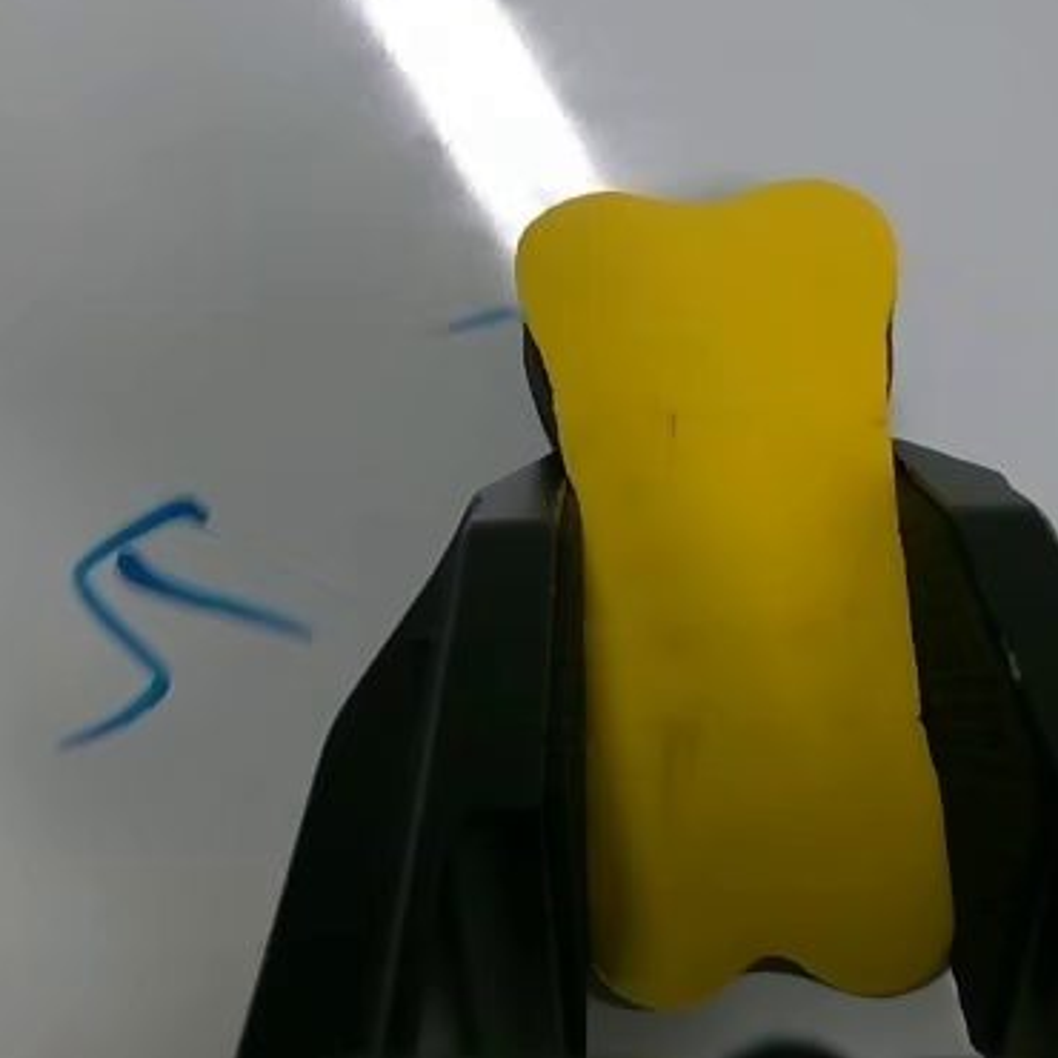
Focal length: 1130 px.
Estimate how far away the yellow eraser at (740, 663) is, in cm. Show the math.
Physical span ≈ 5.9 cm
Endpoints: (700, 203), (766, 958)
Apparent span = √((766 - 700)² + (958 - 203)²) = 758 px
Depth = focal length × physical span / apparent span = 1130 × 5.9 / 758 = 8.8 cm
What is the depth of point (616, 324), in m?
0.092
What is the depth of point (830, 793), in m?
0.076
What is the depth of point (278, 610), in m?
0.111
